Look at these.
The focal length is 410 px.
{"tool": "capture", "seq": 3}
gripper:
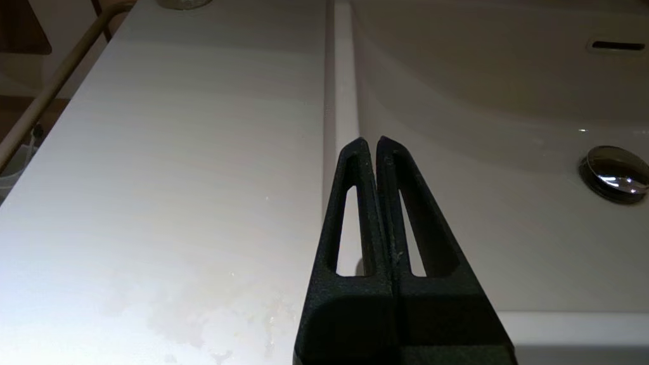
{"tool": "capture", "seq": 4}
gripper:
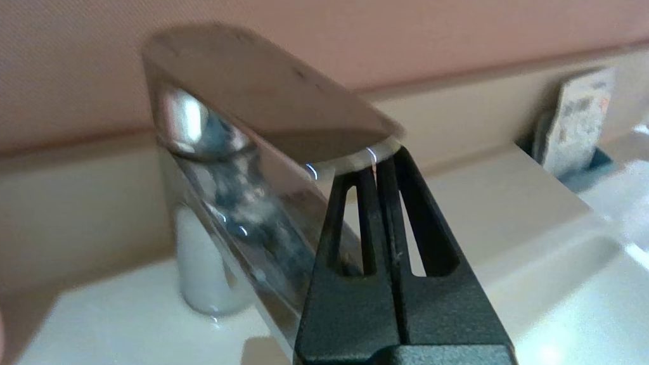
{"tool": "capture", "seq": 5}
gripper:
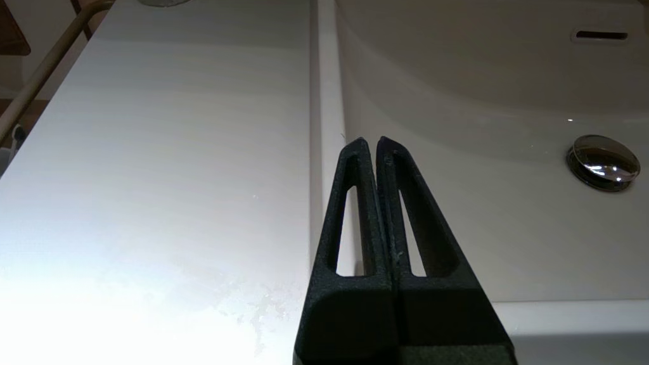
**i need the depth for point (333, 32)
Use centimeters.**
33.8 cm

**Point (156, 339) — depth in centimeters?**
23.0 cm

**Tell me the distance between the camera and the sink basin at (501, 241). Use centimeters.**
35.8 cm

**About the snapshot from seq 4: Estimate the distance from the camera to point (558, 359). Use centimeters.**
28.8 cm

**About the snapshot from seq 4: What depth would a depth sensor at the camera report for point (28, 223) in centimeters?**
20.5 cm

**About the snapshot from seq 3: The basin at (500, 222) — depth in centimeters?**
37.6 cm

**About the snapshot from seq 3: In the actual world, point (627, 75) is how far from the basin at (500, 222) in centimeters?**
24.4 cm

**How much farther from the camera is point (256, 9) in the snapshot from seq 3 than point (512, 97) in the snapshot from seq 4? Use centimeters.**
15.5 cm

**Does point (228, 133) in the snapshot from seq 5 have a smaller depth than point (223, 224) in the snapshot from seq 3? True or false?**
False

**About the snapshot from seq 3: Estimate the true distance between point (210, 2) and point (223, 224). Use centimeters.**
32.4 cm

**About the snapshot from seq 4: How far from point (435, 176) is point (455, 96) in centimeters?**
6.9 cm

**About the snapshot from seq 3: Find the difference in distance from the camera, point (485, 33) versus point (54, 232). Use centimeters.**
14.7 cm

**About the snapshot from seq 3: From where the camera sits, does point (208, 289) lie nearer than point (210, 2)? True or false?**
True

